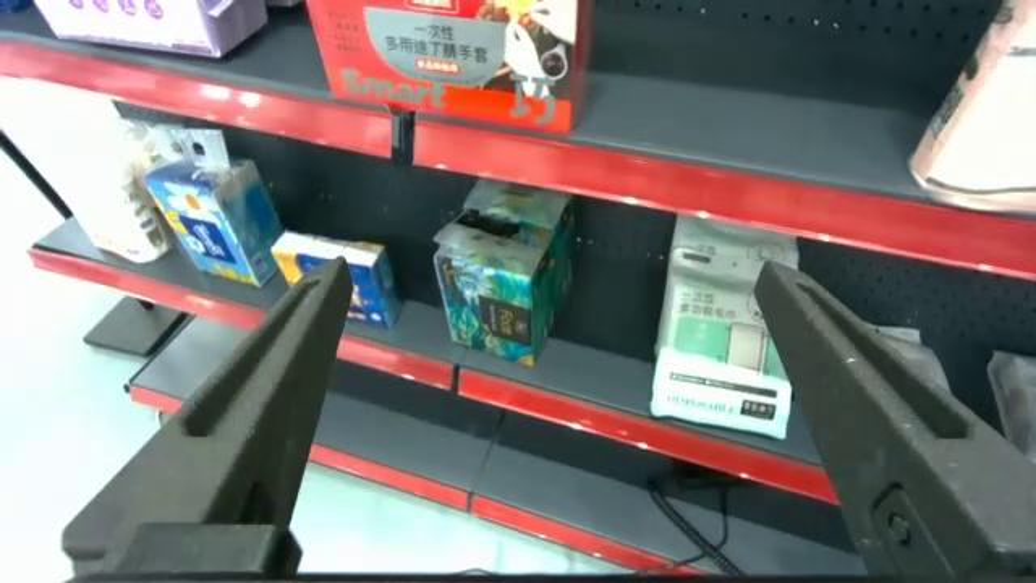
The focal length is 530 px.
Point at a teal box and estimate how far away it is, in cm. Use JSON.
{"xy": [214, 203], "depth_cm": 72.4}
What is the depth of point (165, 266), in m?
0.869
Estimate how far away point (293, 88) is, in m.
0.500
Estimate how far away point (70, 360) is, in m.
1.287
